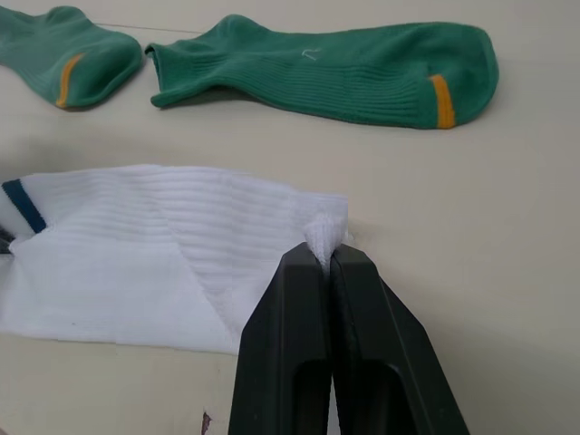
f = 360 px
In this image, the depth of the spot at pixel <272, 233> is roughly 12.1 centimetres.
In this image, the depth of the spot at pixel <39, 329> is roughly 13.9 centimetres.
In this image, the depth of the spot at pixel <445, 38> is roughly 19.0 centimetres.
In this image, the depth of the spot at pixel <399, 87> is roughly 17.8 centimetres.
